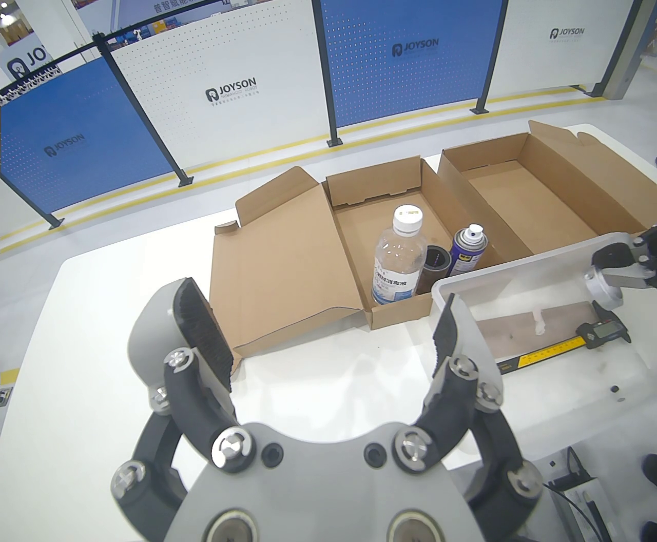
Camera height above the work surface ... 37.1 cm
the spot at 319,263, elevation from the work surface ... 5.6 cm
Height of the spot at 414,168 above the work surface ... 4.9 cm
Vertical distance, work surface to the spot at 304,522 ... 30.4 cm
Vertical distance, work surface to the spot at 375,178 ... 4.7 cm
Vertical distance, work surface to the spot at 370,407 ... 0.0 cm
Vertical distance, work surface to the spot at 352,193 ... 2.9 cm
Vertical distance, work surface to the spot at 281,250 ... 3.5 cm
